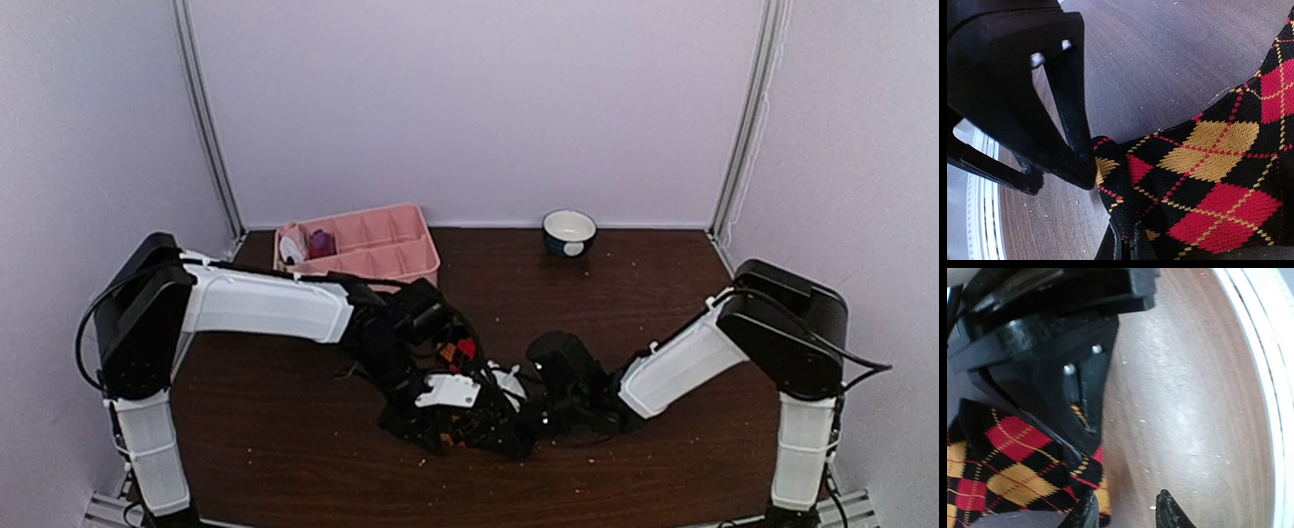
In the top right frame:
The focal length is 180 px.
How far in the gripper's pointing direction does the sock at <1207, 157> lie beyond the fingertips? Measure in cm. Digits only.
1.1
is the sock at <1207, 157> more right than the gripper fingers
Yep.
